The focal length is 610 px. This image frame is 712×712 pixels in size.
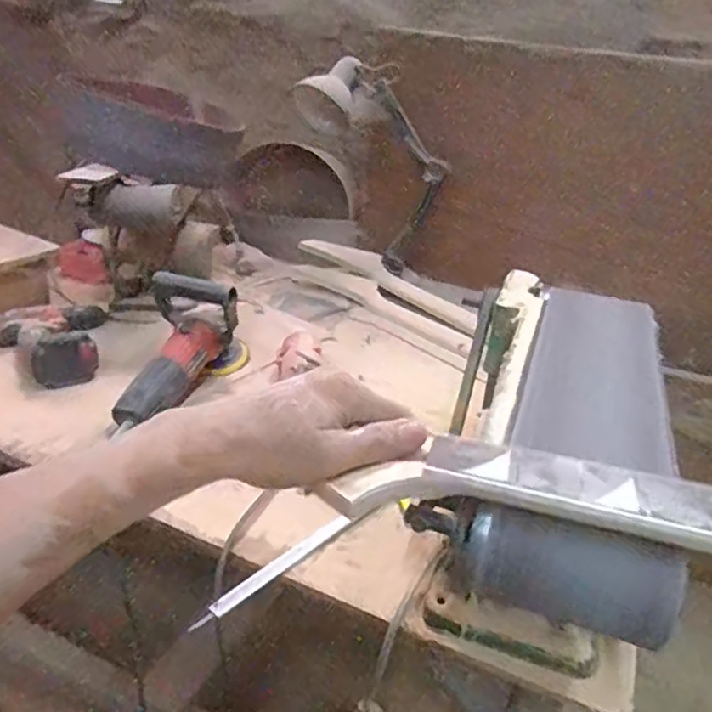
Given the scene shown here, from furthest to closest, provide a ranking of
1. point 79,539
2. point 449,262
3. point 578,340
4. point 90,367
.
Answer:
point 449,262 → point 90,367 → point 578,340 → point 79,539

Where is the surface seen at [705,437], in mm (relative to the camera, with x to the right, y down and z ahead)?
(682, 158, 1196)

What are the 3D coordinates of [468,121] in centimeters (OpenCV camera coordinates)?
(22.0, -45.9, 120.0)

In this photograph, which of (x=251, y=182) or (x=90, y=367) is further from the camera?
(x=251, y=182)

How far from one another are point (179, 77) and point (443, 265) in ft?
2.63

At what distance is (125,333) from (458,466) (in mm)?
821

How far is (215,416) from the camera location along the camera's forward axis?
35.0 cm

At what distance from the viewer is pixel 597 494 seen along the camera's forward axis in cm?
33.1

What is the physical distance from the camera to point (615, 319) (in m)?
0.57

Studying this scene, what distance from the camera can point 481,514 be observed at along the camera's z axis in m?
0.34

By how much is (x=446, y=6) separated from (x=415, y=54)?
0.27 metres

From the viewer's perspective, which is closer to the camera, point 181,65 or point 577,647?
point 577,647

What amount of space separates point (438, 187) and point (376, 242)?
0.18 metres

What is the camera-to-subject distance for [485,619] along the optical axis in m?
0.57

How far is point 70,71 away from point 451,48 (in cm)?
98.0

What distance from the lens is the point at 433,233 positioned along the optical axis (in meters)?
1.32

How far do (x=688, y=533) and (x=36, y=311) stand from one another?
3.232ft

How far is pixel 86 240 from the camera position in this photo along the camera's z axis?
1232mm

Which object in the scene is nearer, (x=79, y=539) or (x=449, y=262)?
(x=79, y=539)

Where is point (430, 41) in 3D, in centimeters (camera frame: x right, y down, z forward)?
(13.6, -57.4, 111.8)

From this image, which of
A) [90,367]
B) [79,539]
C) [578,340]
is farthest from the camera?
[90,367]

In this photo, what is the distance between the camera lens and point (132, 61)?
150.3 centimetres

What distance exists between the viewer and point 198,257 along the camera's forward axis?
1159 millimetres
